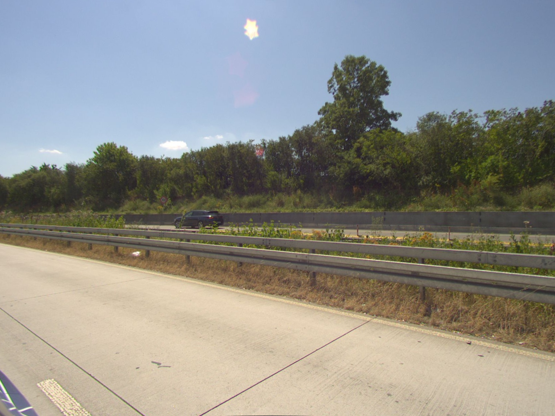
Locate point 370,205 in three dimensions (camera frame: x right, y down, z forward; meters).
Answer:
(6.16, -0.20, 22.91)

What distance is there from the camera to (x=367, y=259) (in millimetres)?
6681

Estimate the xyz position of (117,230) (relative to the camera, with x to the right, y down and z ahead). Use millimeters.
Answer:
(-6419, 882, 13747)

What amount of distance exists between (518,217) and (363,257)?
14992mm

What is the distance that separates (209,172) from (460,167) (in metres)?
22.6

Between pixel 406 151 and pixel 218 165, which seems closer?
pixel 406 151

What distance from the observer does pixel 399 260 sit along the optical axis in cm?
601

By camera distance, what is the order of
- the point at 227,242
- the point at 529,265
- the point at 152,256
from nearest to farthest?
the point at 529,265
the point at 227,242
the point at 152,256

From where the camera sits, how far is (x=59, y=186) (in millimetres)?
51980

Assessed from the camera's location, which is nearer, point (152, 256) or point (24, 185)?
point (152, 256)

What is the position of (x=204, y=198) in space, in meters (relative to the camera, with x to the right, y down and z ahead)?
(-7.02, -0.94, 33.28)

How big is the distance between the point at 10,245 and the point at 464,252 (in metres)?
18.9

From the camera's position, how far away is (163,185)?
37767 mm

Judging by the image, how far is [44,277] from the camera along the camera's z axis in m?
7.82

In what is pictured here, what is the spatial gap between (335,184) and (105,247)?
60.2 feet

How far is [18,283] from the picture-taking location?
7257mm

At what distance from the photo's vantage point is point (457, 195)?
66.7 ft

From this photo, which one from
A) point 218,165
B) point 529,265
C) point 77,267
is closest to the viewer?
point 529,265

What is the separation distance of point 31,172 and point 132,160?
2520 centimetres

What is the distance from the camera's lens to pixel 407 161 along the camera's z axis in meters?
23.4

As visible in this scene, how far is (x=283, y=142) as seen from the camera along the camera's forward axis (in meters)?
30.2

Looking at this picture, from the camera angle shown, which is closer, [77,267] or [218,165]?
[77,267]

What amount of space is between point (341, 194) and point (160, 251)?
17.8 m
